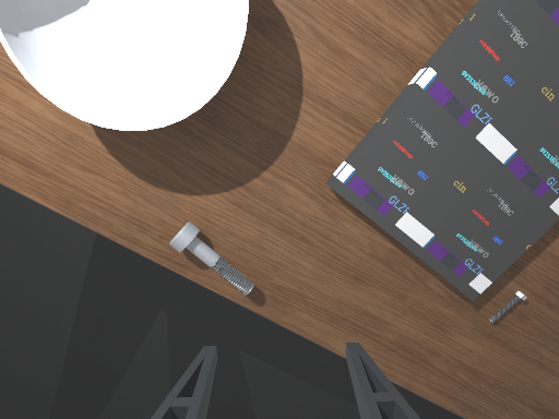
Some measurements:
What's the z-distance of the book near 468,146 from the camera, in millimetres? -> 234 mm.
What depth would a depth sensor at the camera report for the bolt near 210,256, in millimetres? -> 252 mm.
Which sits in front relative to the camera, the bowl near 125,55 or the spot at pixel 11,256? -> The bowl near 125,55.
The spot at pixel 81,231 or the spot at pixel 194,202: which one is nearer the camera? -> The spot at pixel 194,202.
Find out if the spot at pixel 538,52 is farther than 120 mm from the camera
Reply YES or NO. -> YES.
